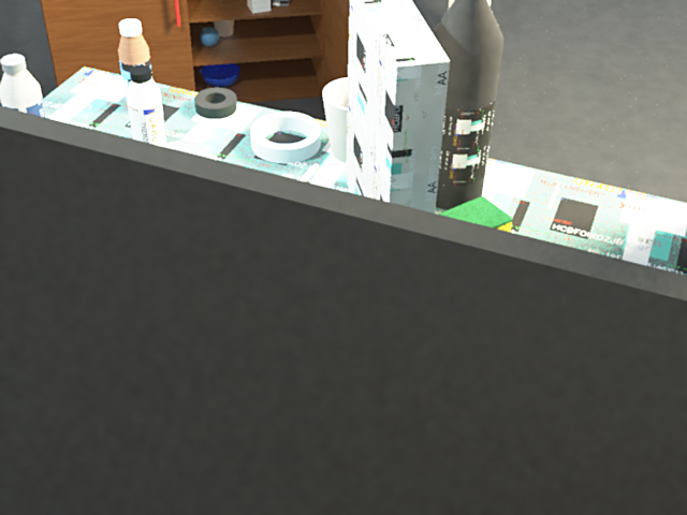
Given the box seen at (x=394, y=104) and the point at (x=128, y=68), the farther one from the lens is the point at (x=128, y=68).
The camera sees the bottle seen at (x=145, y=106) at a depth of 4.3 ft.
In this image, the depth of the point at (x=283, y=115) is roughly 4.6 ft.
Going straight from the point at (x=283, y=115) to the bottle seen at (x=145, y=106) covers 0.7 ft.
